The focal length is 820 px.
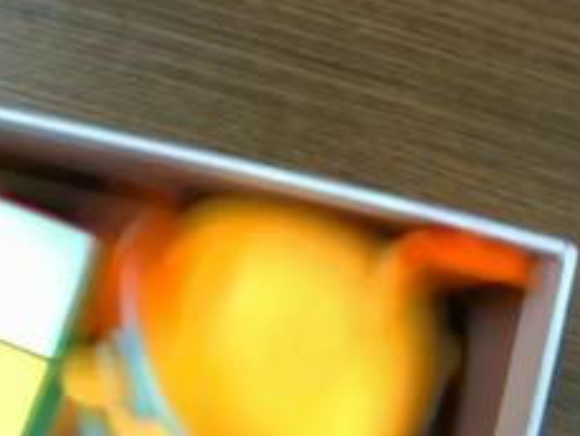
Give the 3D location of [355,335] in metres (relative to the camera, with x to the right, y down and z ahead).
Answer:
(0.009, 0.018, 0.123)

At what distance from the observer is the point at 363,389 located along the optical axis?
122 millimetres

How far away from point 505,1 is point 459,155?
0.04m

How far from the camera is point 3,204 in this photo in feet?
0.49

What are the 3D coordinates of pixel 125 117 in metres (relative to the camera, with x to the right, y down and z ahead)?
(-0.041, -0.024, 0.202)

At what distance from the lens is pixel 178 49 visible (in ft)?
0.67

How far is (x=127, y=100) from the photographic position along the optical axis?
0.20m

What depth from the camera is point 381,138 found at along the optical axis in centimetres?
20.4

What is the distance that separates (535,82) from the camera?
207 mm

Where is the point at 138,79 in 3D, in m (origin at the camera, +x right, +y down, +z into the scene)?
(-0.038, -0.034, 0.203)

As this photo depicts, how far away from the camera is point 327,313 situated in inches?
4.82

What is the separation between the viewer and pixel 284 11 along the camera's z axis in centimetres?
20.6

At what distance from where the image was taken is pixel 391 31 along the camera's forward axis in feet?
0.68
